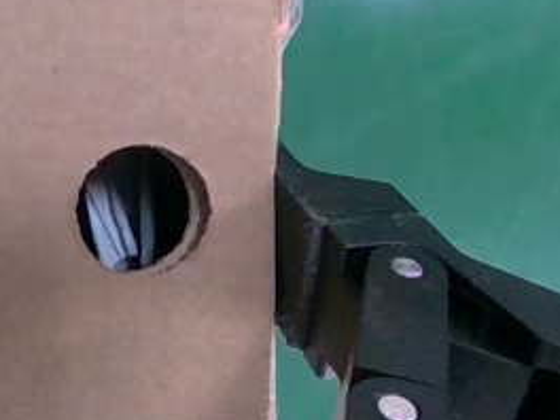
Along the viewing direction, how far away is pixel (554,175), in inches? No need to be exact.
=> 32in
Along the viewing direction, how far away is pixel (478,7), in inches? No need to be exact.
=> 30in
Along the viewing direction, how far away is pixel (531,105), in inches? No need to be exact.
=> 32in
